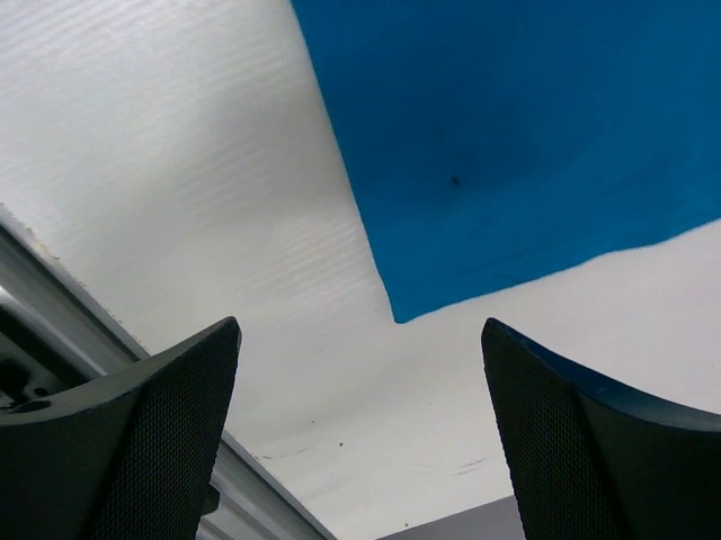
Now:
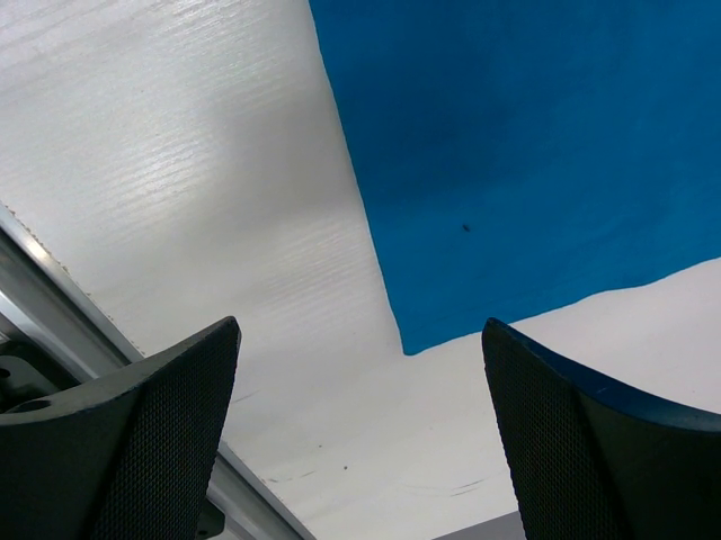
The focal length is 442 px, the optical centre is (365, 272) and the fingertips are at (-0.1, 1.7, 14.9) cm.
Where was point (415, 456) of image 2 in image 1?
[413, 432]
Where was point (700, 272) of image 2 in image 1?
[717, 230]
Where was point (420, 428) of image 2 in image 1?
[417, 402]
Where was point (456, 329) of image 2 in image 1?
[450, 294]
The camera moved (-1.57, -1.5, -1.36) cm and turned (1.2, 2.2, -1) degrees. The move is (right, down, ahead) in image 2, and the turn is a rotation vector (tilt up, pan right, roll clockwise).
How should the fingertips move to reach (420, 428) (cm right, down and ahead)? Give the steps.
Same point in image 1: (417, 402)
Lens distortion: small
Corrected for the turn = (417, 402) rotated by (-1.2, -2.2, 1) degrees = (398, 412)
Parallax in x = 398 − 420 = -22 px
Pixels from centre = 398 − 365 = 33 px
Depth = (focal length × move right − pixels from centre × move ahead) ÷ parallax = (442 × (-1.57) − 33 × (-1.36)) ÷ (-22) = (-693.94 − (-44.88)) ÷ (-22) = -649.06 ÷ (-22) = 29.5 cm
Right of the camera = (x − centre x) × depth ÷ focal length = (420 − 365) × 29.5 ÷ 442 = 3.7 cm
Down from the camera = (y − centre y) × depth ÷ focal length = (428 − 272) × 29.5 ÷ 442 = 10.4 cm
Offset = (right, down, depth) − fingertips = (3.7, 10.4, 29.5) − (-0.1, 1.7, 14.9) = (3.8, 8.7, 14.6) cm
Between the fingers? no
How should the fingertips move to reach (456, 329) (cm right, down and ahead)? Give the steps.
Same point in image 1: (450, 294)
Lens distortion: small
Corrected for the turn = (450, 294) rotated by (-1.2, -2.2, 1) degrees = (432, 304)
Parallax in y = 304 − 329 = -25 px
Pixels from centre = 304 − 272 = 32 px
Depth = (focal length × move down − pixels from centre × move ahead) ÷ parallax = (442 × (-1.5) − 32 × (-1.36)) ÷ (-25) = (-663 − (-43.52)) ÷ (-25) = -619.48 ÷ (-25) = 24.8 cm
Right of the camera = (x − centre x) × depth ÷ focal length = (456 − 365) × 24.8 ÷ 442 = 5.1 cm
Down from the camera = (y − centre y) × depth ÷ focal length = (329 − 272) × 24.8 ÷ 442 = 3.2 cm
Offset = (right, down, depth) − fingertips = (5.1, 3.2, 24.8) − (-0.1, 1.7, 14.9) = (5.2, 1.5, 9.9) cm
Between the fingers? no
